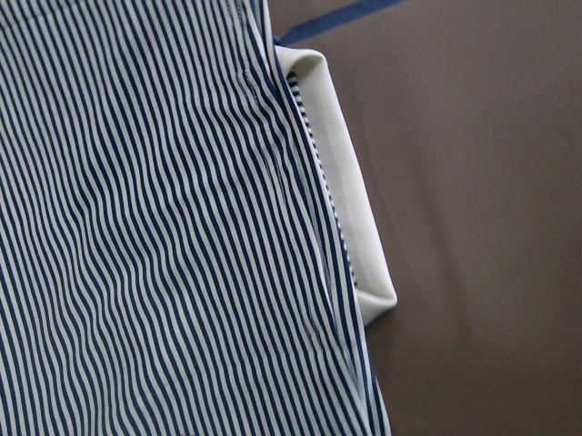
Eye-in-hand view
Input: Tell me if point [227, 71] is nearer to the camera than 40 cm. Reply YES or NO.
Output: YES
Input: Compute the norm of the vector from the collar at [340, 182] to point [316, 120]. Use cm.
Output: 3.9 cm or so.
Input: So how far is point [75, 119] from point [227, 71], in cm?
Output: Just about 10.8 cm.
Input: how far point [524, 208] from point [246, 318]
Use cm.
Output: That's roughly 17.4 cm.
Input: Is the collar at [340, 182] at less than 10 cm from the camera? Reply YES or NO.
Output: NO
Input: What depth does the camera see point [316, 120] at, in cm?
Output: That's 24.7 cm.
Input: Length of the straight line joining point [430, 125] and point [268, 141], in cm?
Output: It comes to 9.5 cm.
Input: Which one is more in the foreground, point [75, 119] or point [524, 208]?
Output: Point [524, 208].
